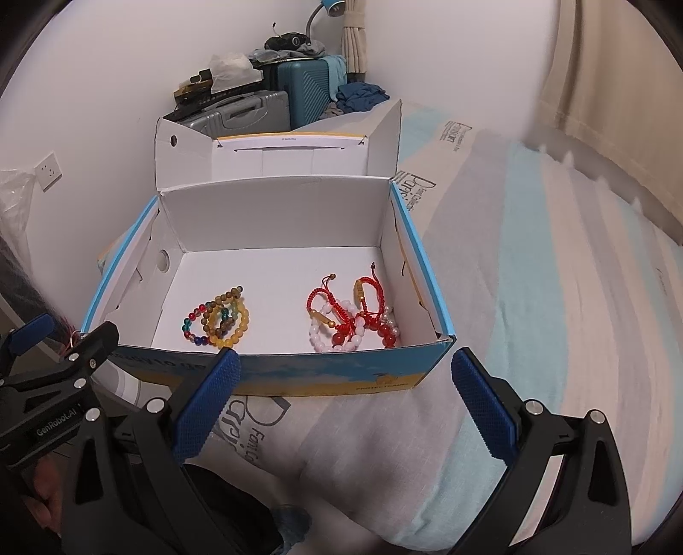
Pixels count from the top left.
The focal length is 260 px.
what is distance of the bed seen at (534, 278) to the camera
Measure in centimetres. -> ~39.6 centimetres
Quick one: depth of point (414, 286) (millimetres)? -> ~258 millimetres
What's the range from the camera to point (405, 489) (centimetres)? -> ~19.9 centimetres
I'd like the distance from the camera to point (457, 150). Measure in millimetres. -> ~792 millimetres
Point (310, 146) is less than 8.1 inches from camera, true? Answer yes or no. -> no
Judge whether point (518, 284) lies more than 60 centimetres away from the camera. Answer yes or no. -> no
